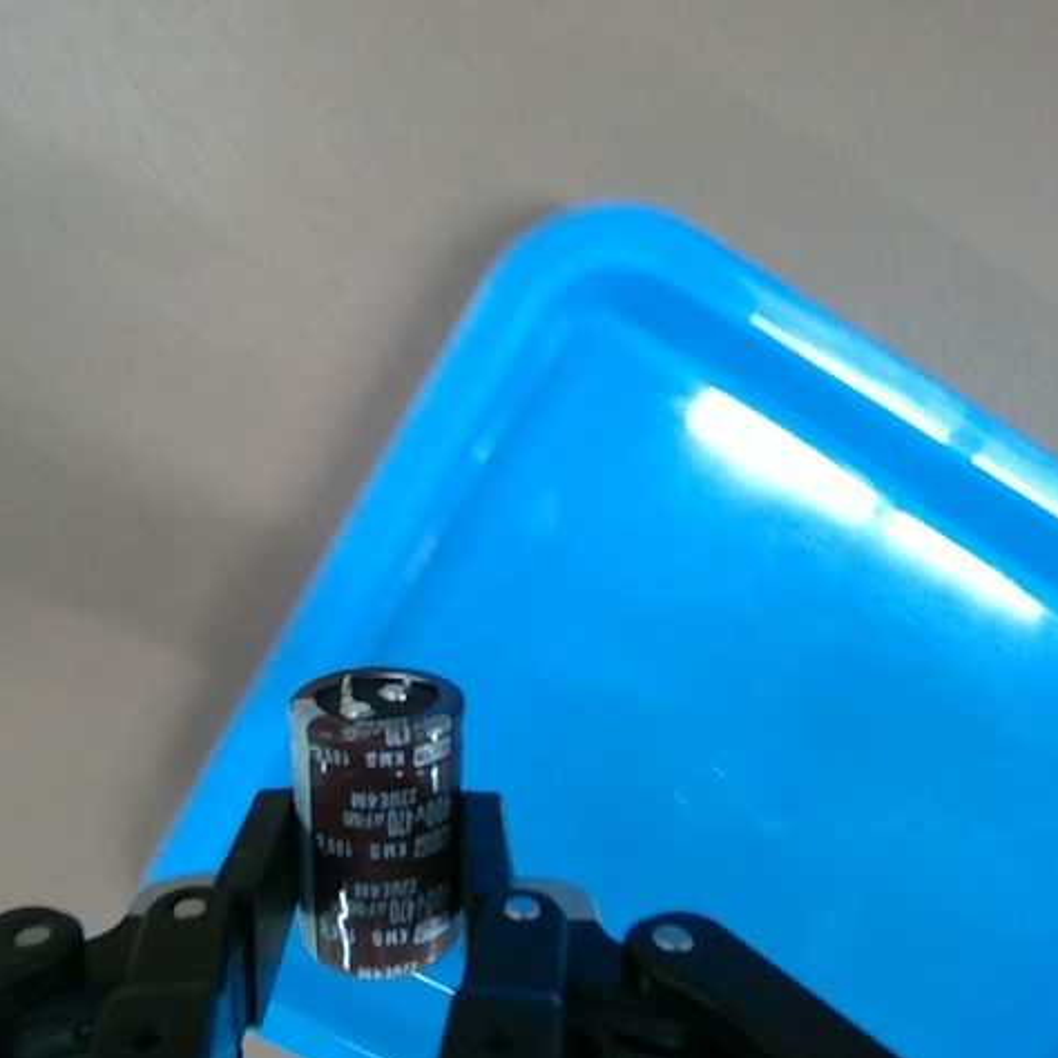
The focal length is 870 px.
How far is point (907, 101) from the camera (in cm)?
22.9
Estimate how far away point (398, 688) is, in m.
0.15
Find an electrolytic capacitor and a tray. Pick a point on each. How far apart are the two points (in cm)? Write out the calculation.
Electrolytic capacitor: pixel (378, 782), depth ≈ 13.7 cm
Tray: pixel (782, 670), depth ≈ 26.2 cm
Gap across the image ≈ 11.5 cm
Depth gap = 26.2 - 13.7 = 12.5 cm
Straight-line distance = √(gap across the image² + depth gap²) = √(11.5² + 12.5²) = 17.0 cm
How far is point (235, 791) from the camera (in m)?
0.24
